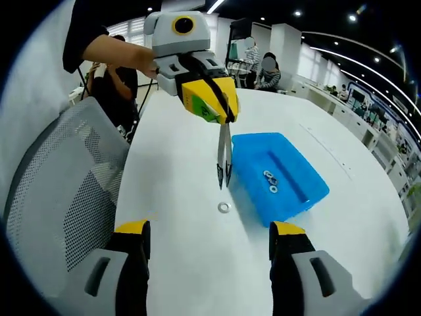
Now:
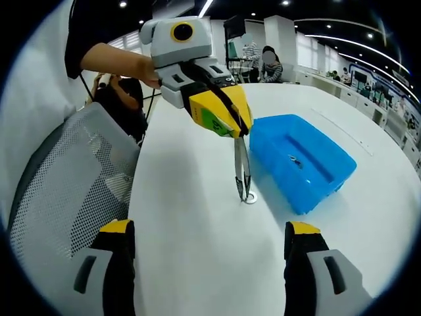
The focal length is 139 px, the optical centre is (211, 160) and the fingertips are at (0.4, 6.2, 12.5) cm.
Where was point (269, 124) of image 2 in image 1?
[251, 141]
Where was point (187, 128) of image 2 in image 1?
[175, 128]
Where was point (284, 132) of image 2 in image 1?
[266, 149]
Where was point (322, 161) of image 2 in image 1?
[298, 181]
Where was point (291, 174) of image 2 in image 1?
[265, 191]
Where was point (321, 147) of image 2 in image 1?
[298, 168]
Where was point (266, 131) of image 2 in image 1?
[247, 147]
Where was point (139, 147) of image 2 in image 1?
[128, 145]
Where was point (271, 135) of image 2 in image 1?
[252, 152]
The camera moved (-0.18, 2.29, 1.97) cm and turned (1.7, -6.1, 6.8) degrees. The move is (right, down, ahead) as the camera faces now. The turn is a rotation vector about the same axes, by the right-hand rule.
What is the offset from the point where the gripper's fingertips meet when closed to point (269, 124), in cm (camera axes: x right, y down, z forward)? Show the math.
Same point in image 1: (251, 141)
Lens distortion: too large to triangulate
Depth by eye ≈ 23.1 cm
Right of the camera ≈ 10.5 cm
Down from the camera ≈ -6.5 cm
Offset = (right, down, depth) - fingertips = (10.5, -6.5, 23.1) - (0.4, 6.2, 12.5) = (10.1, -12.7, 10.6) cm
Is that point where the fingertips would close? no
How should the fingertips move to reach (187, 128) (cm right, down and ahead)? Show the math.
Same point in image 1: (175, 128)
Lens distortion: too large to triangulate
Depth by eye ≈ 33.1 cm
Right of the camera ≈ -6.0 cm
Down from the camera ≈ -8.0 cm
Offset = (right, down, depth) - fingertips = (-6.0, -8.0, 33.1) - (0.4, 6.2, 12.5) = (-6.4, -14.2, 20.6) cm
Is that point where the fingertips would close? no
